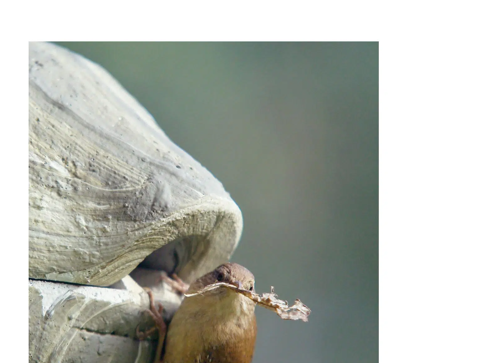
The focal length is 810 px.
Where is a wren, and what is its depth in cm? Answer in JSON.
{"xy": [208, 340], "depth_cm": 39.4}
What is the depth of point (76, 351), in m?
0.393
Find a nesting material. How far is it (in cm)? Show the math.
Position in the image: (266, 302)
Endpoints: (184, 295), (310, 313)
Span in pixels = sqrt((310 - 184)**2 + (313 - 295)**2) = 127 px
Real span ~ 5.7 cm
Depth = focal length * real span / span in pixels = 810 * 5.7 / 127 = 36.4 cm
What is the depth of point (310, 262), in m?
0.565
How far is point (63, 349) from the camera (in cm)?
39.0
